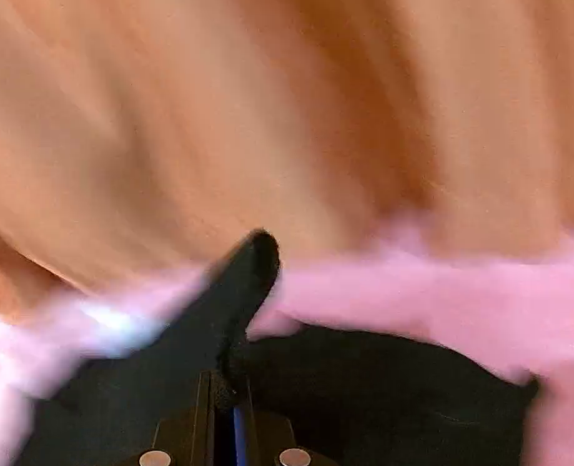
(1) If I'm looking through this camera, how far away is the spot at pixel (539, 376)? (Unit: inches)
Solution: 7.8 in
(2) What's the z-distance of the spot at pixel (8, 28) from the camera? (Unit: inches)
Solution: 7.4 in
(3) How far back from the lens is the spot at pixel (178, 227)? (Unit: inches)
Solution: 13.6 in
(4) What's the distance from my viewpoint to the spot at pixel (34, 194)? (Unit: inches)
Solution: 11.1 in
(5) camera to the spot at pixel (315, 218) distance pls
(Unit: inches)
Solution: 12.4 in
